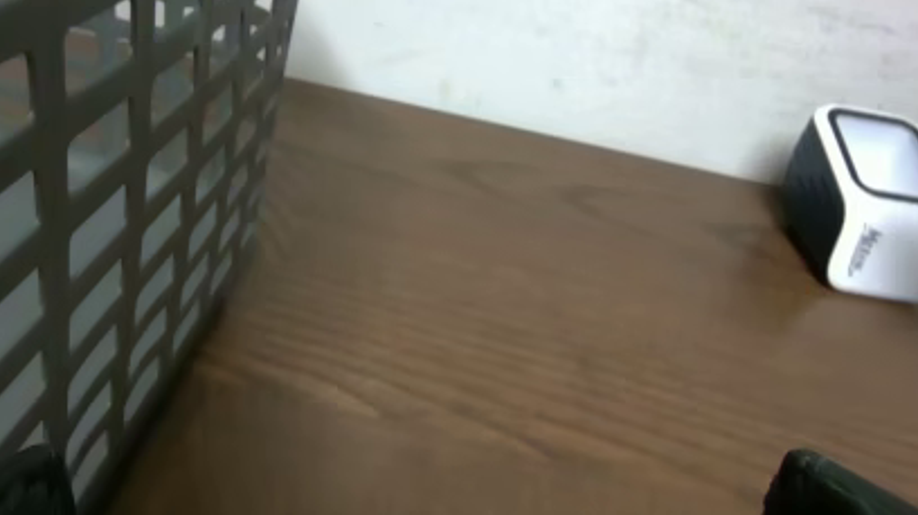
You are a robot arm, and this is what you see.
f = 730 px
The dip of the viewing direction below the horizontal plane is 34°.
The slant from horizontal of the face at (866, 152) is 15°.
